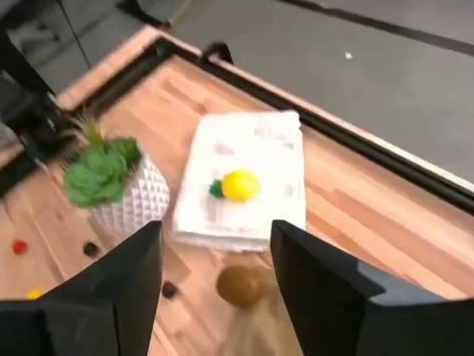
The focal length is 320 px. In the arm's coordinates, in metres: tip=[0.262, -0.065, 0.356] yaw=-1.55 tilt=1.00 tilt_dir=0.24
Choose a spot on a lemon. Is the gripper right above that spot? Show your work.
Lemon: pixel (241, 185)
Going straight down, the gripper lands at: (296, 352)
Offset right in the picture ≈ -0.037 m
Offset up in the picture ≈ 0.216 m
Picture right, in the arm's axes = (cos(yaw), sin(yaw)) = (cos(-1.55), sin(-1.55)) = (0.021, -1.000)
Picture up, in the arm's axes = (-sin(yaw), cos(yaw)) = (1.000, 0.021)
Move = offset right × picture right + offset up × picture up = -0.037 × (0.021, -1.000) + 0.216 × (1.000, 0.021) = (0.215, 0.042) m
Goal = tip + move = (0.262, -0.065) + (0.215, 0.042) = (0.477, -0.023) m
Length of the move = √(0.215² + 0.042²) = 0.219 m
Lined up (within 0.02 m)? 0.219 ≥ 0.02, so no
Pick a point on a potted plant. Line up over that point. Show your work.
Potted plant: pixel (111, 183)
Going straight down, the gripper lands at: (296, 352)
Offset right in the picture ≈ -0.203 m
Offset up in the picture ≈ 0.199 m
Picture right, in the arm's axes = (cos(yaw), sin(yaw)) = (cos(-1.55), sin(-1.55)) = (0.021, -1.000)
Picture up, in the arm's axes = (-sin(yaw), cos(yaw)) = (1.000, 0.021)
Move = offset right × picture right + offset up × picture up = -0.203 × (0.021, -1.000) + 0.199 × (1.000, 0.021) = (0.195, 0.207) m
Goal = tip + move = (0.262, -0.065) + (0.195, 0.207) = (0.457, 0.142) m
Length of the move = √(0.195² + 0.207²) = 0.284 m
Lined up before moving (within 0.02 m)? 0.284 ≥ 0.02, so no
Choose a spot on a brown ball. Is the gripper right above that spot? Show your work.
Brown ball: pixel (241, 283)
Going straight down, the gripper lands at: (296, 352)
Offset right in the picture ≈ -0.052 m
Offset up in the picture ≈ 0.077 m
Picture right, in the arm's axes = (cos(yaw), sin(yaw)) = (cos(-1.55), sin(-1.55)) = (0.021, -1.000)
Picture up, in the arm's axes = (-sin(yaw), cos(yaw)) = (1.000, 0.021)
Move = offset right × picture right + offset up × picture up = -0.052 × (0.021, -1.000) + 0.077 × (1.000, 0.021) = (0.076, 0.054) m
Goal = tip + move = (0.262, -0.065) + (0.076, 0.054) = (0.338, -0.011) m
Length of the move = √(0.076² + 0.054²) = 0.093 m
Lined up (within 0.02 m)? 0.093 ≥ 0.02, so no
